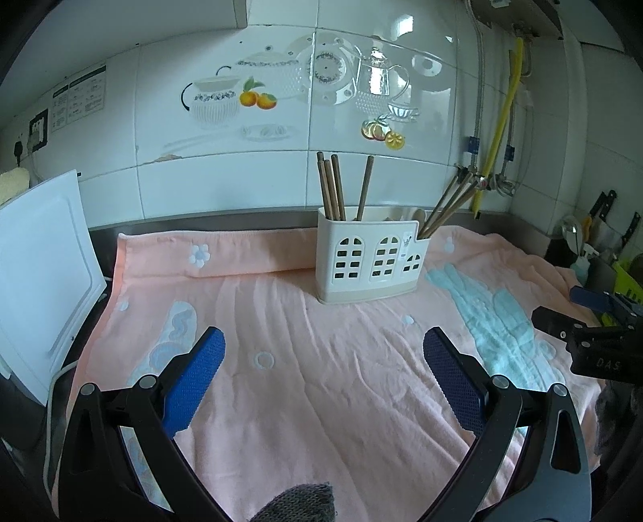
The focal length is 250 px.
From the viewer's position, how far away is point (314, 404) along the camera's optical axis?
9.46 inches

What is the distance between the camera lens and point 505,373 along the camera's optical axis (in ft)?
0.861

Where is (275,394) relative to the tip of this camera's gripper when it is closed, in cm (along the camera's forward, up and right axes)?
(11.6, -11.8, -5.5)

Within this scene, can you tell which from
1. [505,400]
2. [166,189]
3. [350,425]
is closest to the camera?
[505,400]

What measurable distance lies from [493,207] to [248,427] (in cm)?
77.5

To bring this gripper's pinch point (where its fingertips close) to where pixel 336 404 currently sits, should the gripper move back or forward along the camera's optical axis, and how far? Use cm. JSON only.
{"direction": "forward", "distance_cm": 11.2}

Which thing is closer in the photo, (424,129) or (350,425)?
(350,425)

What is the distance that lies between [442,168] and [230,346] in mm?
558

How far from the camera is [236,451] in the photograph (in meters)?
0.178

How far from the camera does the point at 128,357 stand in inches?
9.76

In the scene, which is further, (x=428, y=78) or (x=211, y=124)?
(x=428, y=78)

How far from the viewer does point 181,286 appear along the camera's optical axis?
401 millimetres

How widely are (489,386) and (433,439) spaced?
0.213m

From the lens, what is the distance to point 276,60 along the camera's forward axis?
0.319 metres

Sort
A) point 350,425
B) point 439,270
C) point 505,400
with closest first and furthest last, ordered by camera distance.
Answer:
point 505,400
point 350,425
point 439,270

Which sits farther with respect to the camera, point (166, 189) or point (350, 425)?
point (166, 189)

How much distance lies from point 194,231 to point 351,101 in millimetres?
377

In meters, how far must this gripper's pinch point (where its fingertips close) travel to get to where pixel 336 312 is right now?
0.255

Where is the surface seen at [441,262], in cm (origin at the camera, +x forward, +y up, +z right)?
(55.1, -0.6, 28.2)

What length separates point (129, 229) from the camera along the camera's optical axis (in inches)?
14.73

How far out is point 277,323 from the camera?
0.350 meters

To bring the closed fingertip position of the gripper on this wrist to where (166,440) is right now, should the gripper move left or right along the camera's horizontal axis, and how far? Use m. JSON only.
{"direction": "left", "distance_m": 0.040}

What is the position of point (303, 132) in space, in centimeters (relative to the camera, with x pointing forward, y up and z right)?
(40.1, 22.7, -3.7)

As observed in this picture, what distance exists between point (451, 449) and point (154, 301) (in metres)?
0.488

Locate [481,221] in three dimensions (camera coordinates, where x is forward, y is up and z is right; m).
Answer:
(0.579, 0.105, 0.436)

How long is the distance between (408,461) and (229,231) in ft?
1.448

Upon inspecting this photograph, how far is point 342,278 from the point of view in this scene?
1.254ft
